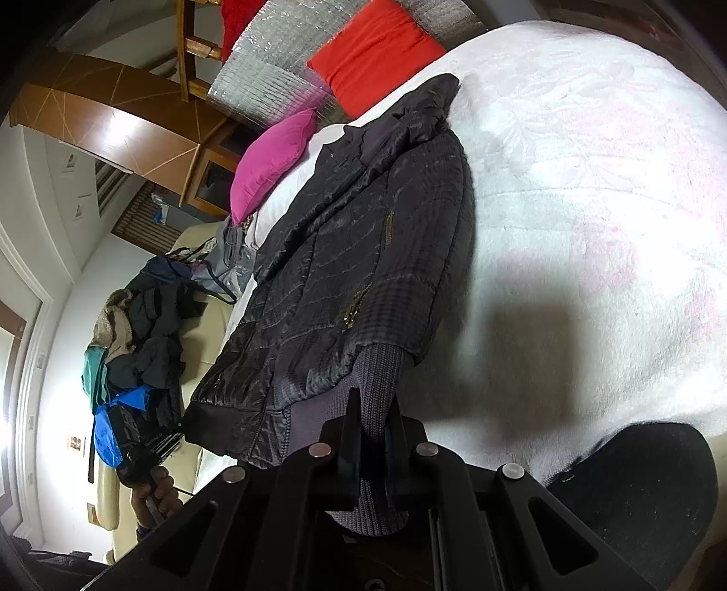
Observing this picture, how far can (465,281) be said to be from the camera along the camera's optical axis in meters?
0.190

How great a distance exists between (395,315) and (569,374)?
0.097 meters

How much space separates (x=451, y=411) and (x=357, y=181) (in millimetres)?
302

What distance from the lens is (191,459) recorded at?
772 millimetres

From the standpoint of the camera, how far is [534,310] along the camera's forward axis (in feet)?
0.471

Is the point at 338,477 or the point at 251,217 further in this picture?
the point at 251,217

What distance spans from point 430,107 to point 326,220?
217mm

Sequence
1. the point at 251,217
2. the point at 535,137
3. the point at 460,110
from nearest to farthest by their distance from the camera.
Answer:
the point at 535,137 < the point at 460,110 < the point at 251,217

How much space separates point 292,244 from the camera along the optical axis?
435 millimetres

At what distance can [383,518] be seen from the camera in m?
0.087

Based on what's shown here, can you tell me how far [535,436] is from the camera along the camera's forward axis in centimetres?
11.6

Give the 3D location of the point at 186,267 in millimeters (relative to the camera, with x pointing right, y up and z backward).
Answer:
(-734, 200, -929)

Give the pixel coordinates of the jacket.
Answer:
[364,255]

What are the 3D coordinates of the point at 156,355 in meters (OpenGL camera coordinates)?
(-0.665, -0.121, -0.675)

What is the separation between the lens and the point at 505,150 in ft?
0.663

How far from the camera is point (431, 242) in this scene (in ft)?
0.512

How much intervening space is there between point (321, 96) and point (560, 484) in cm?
122.9

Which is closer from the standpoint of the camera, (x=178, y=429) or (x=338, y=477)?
(x=338, y=477)
